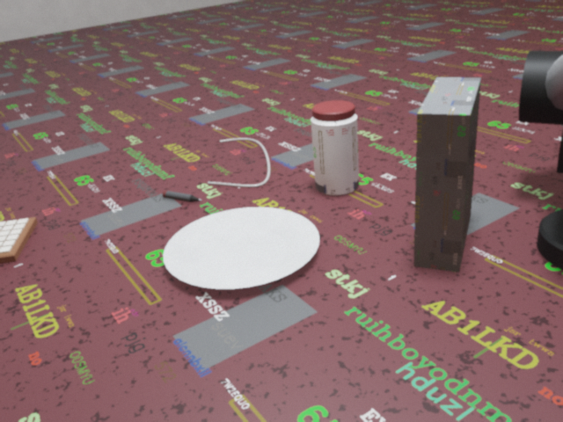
distant one of the surface at [323, 76], the surface at [192, 224]: the surface at [323, 76]
the jar near [335, 148] camera depth: 91.3 cm
estimated depth of the marker near [179, 196]: 99.5 cm
spatial distance the jar near [335, 148] to the marker near [179, 196]: 29.6 cm
